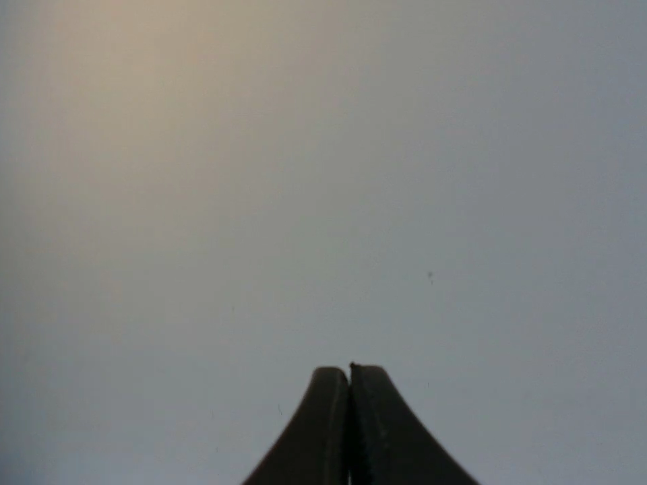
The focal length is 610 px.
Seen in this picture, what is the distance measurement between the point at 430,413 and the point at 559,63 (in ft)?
0.536

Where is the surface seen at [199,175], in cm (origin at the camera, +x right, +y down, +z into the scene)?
(-5.9, -3.2, 29.2)

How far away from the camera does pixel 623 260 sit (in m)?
0.261

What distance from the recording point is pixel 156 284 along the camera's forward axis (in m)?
0.298

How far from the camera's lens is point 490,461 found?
0.888 ft

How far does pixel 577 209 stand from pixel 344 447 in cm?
20.8

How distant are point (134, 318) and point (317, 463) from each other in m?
0.241

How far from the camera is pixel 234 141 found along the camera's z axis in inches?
11.38

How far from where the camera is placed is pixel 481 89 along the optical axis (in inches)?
10.59

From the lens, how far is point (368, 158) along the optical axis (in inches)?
10.96

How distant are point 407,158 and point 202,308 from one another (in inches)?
4.73

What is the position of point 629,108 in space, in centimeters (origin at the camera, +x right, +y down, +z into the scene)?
(12.9, -5.6, 25.8)

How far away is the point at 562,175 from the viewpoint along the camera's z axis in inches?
10.39

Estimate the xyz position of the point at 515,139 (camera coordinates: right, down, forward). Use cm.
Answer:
(8.3, -4.5, 26.7)

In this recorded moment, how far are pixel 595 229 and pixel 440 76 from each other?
0.310 ft

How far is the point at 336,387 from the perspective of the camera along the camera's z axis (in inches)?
4.06

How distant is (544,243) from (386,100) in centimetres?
9.4

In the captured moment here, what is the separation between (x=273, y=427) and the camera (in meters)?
0.287
